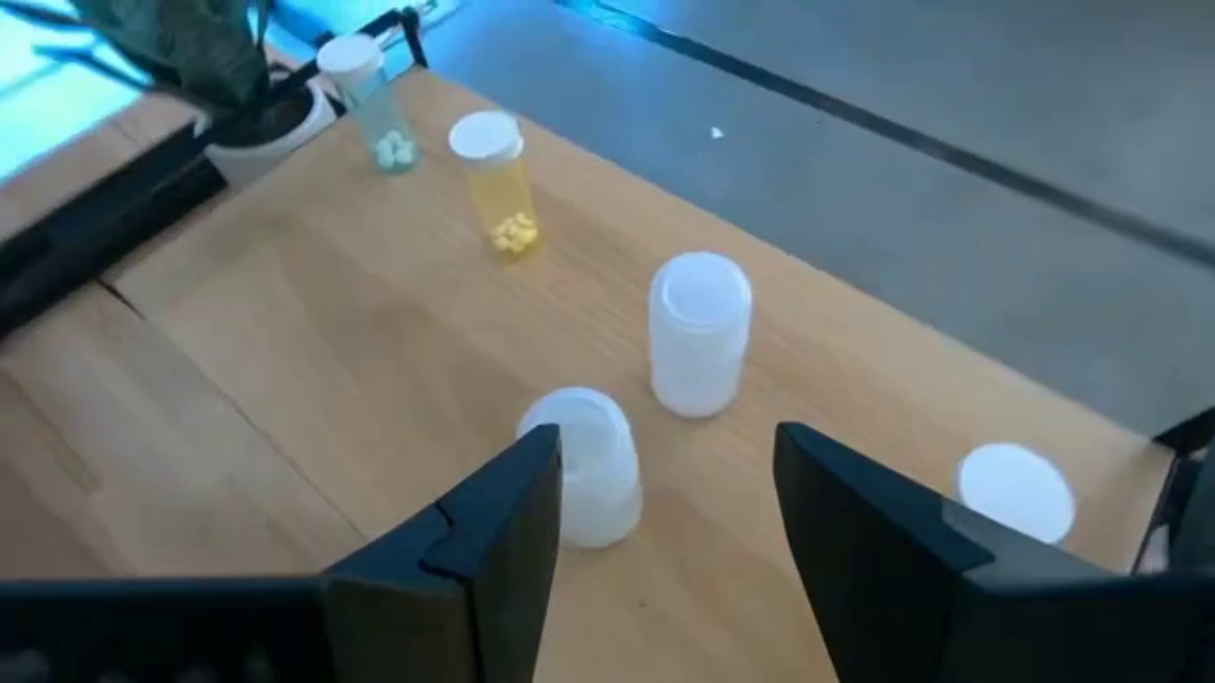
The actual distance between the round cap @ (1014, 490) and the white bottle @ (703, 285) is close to 9.9 cm.
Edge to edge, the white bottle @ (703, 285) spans 3.2 cm.
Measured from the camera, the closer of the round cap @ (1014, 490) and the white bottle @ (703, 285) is the round cap.
